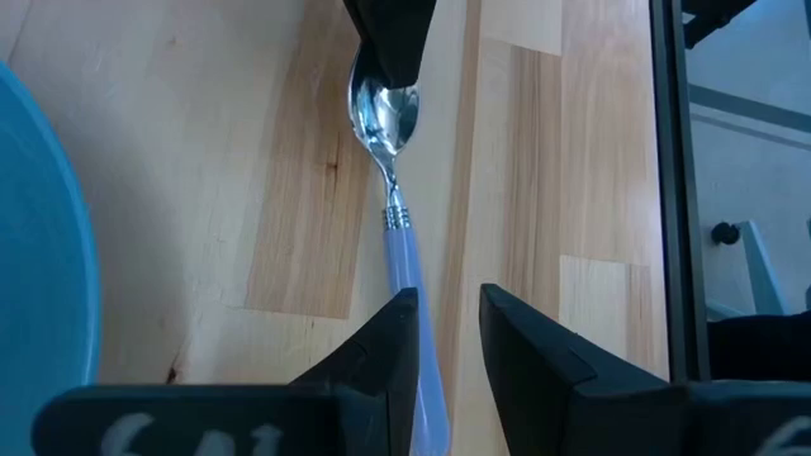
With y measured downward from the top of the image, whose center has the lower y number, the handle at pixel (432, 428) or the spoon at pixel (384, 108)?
the spoon
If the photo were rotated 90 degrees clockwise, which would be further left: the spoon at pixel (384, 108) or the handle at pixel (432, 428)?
the handle
